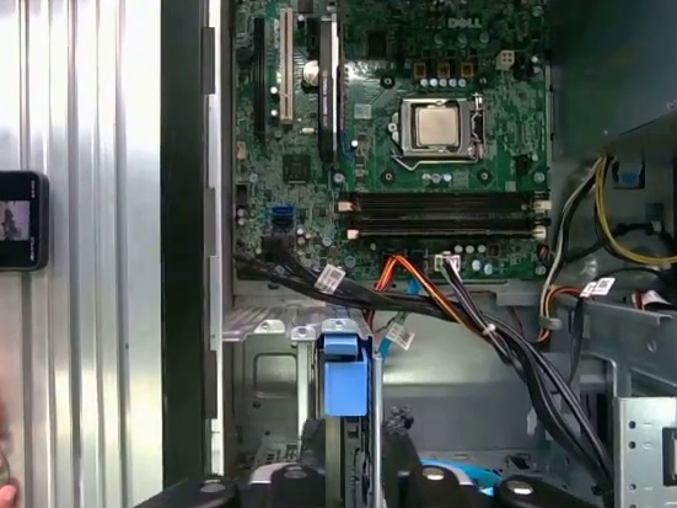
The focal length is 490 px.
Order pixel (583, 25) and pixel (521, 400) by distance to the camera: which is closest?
Pixel (583, 25).

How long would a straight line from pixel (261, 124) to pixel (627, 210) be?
Approximately 30.0 centimetres.

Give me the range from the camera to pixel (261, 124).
Approximately 37.0 centimetres.

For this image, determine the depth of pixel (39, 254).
Approximately 37.5 centimetres.

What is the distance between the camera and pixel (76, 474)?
Approximately 39.1 centimetres.

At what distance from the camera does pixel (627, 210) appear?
Approximately 39.4 centimetres.

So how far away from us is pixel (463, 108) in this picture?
Approximately 37.7 centimetres.

